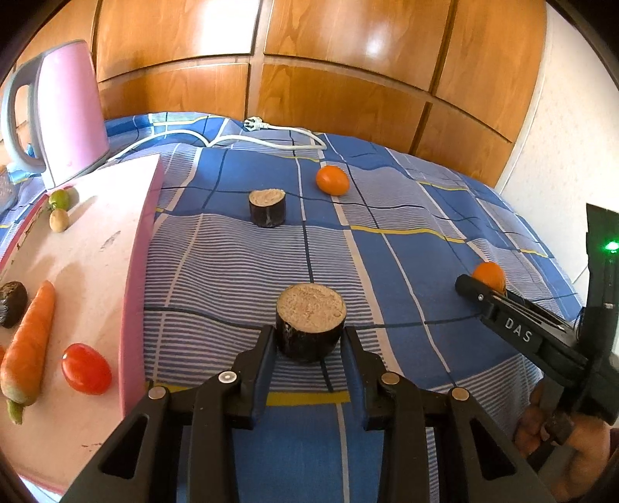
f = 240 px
| estimated depth of the aubergine chunk at pixel (x=310, y=323) | 10.6 cm. |
| estimated depth of the spot at pixel (x=492, y=333) | 15.2 cm. |
| estimated depth of the spot at pixel (x=244, y=89) | 35.5 cm. |
| estimated depth of the spot at pixel (x=358, y=313) | 15.3 cm. |
| estimated depth of the spot at pixel (x=260, y=80) | 34.7 cm. |
| estimated depth of the spot at pixel (x=342, y=246) | 20.2 cm. |
| the spot at pixel (x=268, y=278) depth estimate | 16.1 cm. |
| 3D distance between the aubergine chunk at pixel (x=310, y=323) and the spot at pixel (x=335, y=461) | 7.1 cm. |
